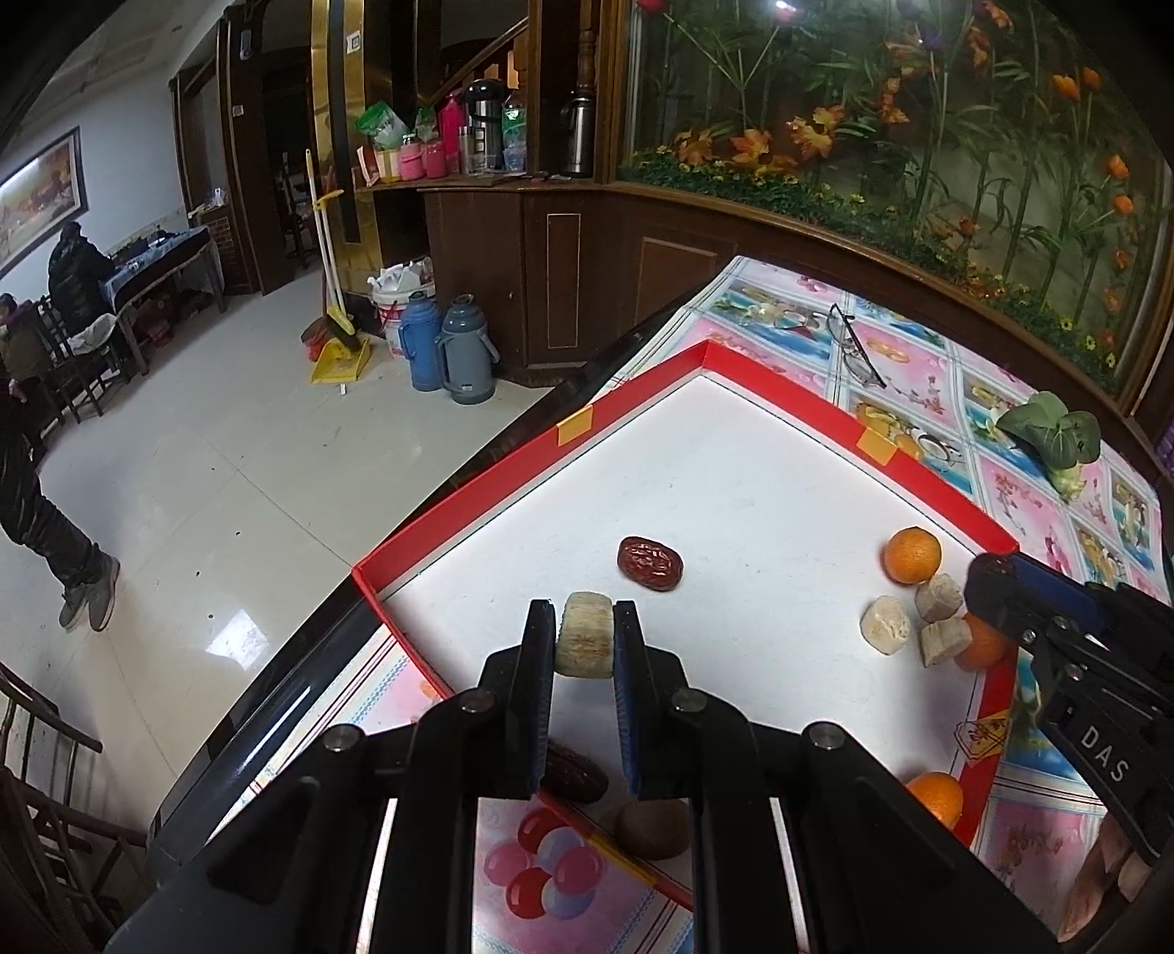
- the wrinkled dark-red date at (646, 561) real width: 1.8 cm
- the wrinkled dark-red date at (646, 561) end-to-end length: 2.7 cm
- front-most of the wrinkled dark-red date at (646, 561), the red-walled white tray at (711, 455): the wrinkled dark-red date
